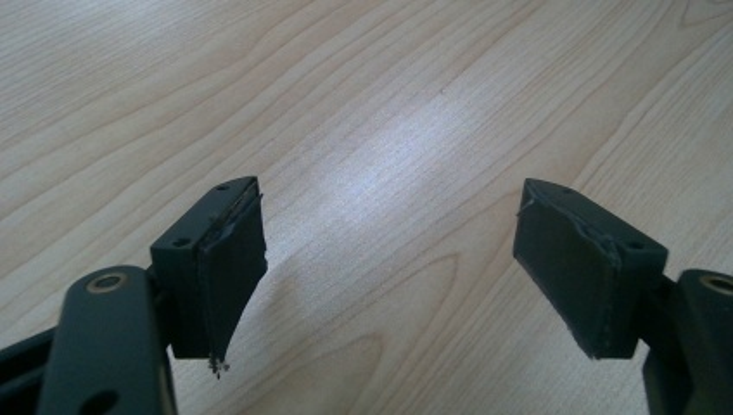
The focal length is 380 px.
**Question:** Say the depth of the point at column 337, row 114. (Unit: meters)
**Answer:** 0.154 m

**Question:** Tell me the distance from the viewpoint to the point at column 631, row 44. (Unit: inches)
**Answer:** 7.2 in

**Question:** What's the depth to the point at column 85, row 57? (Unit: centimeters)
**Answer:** 15.5 cm

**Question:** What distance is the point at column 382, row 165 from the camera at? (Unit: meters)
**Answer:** 0.147 m

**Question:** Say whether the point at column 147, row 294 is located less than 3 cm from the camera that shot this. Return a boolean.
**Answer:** false

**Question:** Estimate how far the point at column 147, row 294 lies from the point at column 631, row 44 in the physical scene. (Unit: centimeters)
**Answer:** 22.7 cm

